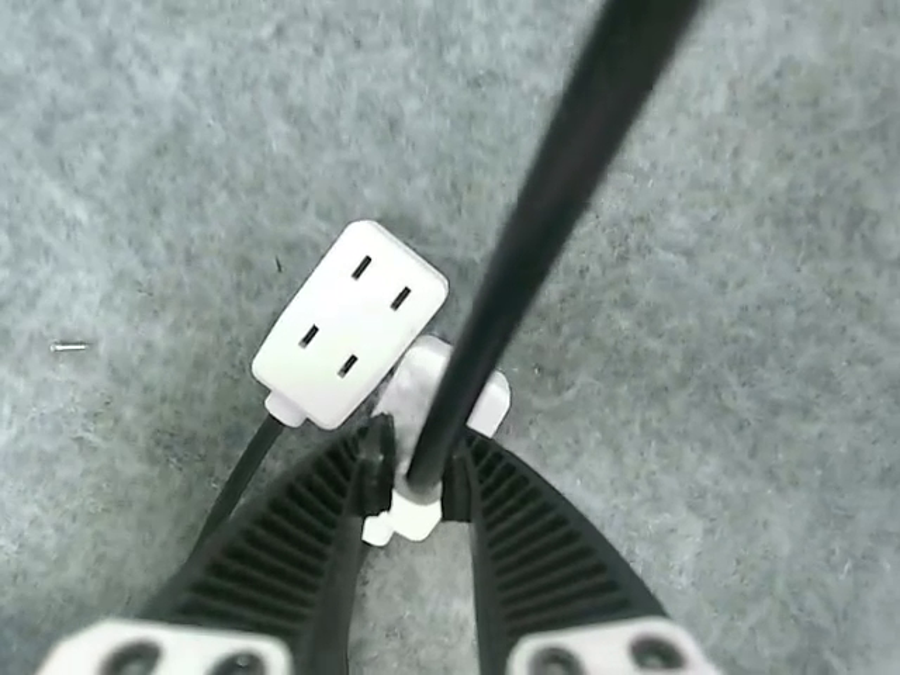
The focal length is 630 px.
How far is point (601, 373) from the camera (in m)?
0.18
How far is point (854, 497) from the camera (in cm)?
18.4
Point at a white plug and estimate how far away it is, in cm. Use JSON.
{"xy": [373, 294], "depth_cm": 15.5}
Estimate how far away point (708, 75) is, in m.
0.15
